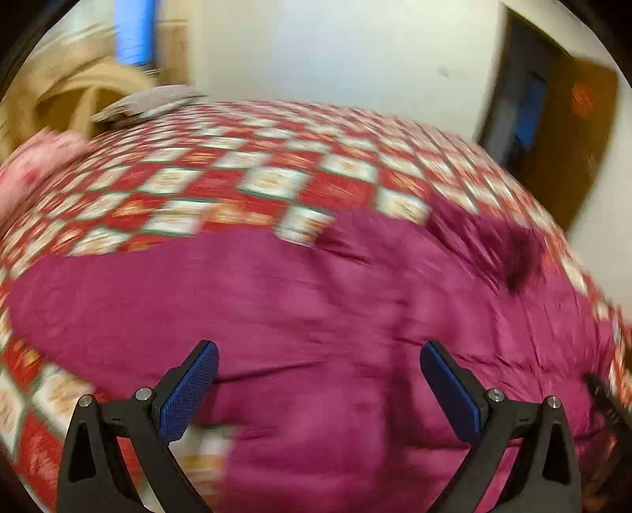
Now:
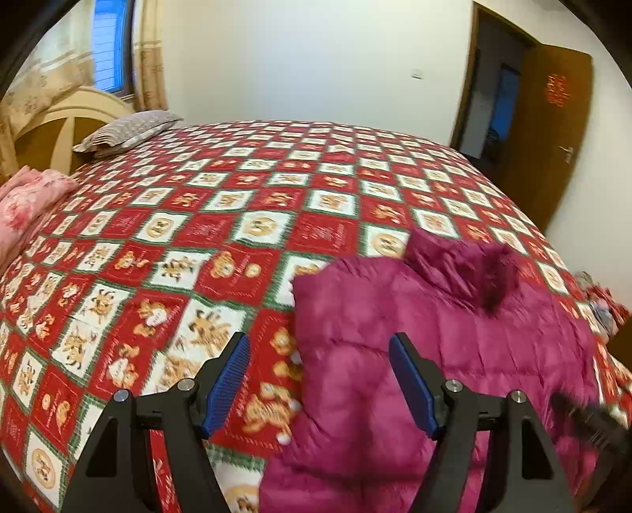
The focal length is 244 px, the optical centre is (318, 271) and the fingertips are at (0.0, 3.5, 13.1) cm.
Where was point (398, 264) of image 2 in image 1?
[418, 228]
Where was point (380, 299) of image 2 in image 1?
[398, 261]
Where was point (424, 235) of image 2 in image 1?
[448, 203]
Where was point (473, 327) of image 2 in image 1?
[495, 302]
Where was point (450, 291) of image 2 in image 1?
[472, 260]
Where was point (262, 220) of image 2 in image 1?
[275, 176]
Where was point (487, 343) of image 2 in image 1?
[508, 320]
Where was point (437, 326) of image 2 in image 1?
[456, 296]
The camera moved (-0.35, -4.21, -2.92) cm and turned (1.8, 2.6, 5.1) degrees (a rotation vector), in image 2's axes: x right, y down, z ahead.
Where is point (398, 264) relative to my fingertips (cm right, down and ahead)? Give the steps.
In image 1: (418, 228)
Lens distortion: too large to triangulate
Depth: about 28.6 cm
Right of the camera: about 9.7 cm
Down from the camera: about -0.9 cm
Offset = (right, down, depth) - fingertips = (9.7, -0.9, 28.6) - (0.0, 3.5, 13.1) = (9.7, -4.4, 15.5) cm
Would the fingertips close on that exact spot? no
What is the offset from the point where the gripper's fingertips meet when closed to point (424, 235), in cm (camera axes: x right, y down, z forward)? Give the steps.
In image 1: (448, 203)
Lens distortion: too large to triangulate
Depth: about 28.4 cm
Right of the camera: about 13.3 cm
Down from the camera: about -4.6 cm
Offset = (right, down, depth) - fingertips = (13.3, -4.6, 28.4) - (0.0, 3.5, 13.1) = (13.3, -8.1, 15.3) cm
Would the fingertips close on that exact spot? no
